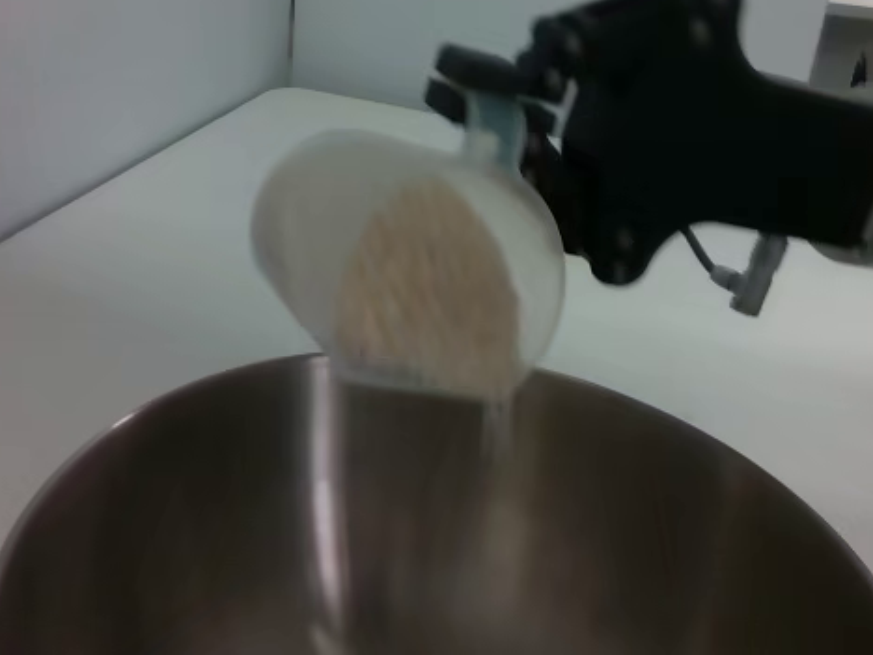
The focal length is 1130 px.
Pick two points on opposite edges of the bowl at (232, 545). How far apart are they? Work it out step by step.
Physical size ≈ 20.9 cm
Edges: (30, 504), (806, 504)
Size in pixels = 806 - 30 = 776 px
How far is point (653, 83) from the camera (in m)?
0.333
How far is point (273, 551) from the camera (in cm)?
37.1
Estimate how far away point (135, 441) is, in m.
0.338
